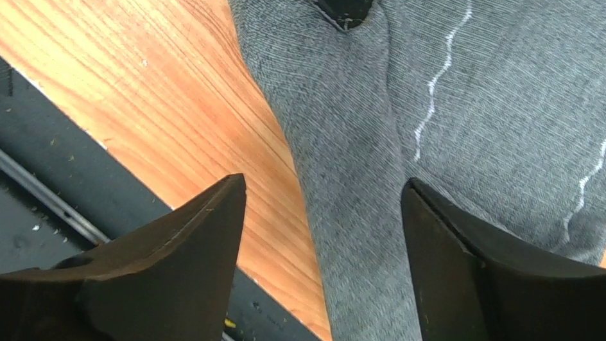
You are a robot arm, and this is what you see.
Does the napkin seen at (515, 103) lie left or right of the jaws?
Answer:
Right
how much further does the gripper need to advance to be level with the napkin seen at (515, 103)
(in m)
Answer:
0.066 m
